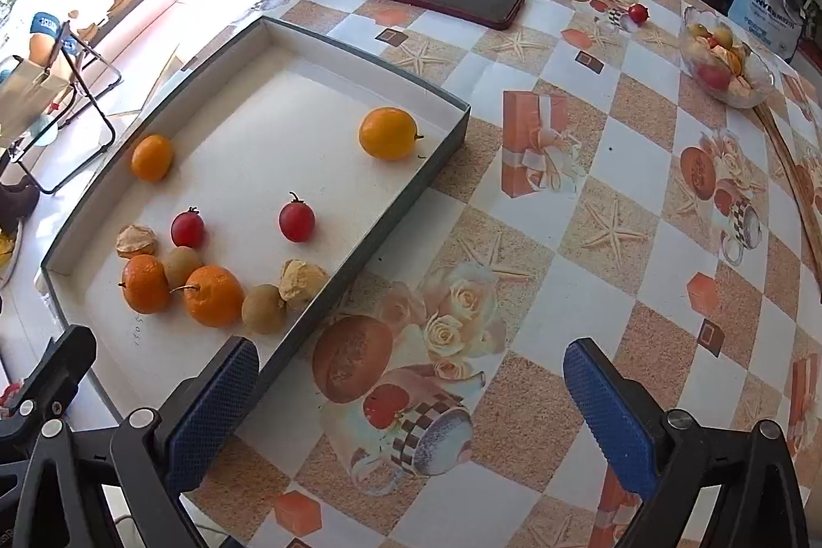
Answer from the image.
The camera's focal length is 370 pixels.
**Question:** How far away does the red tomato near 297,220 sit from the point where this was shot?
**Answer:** about 20.6 centimeters

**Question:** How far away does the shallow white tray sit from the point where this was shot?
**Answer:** about 25.5 centimeters

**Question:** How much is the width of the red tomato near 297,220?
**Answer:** about 2.2 centimeters

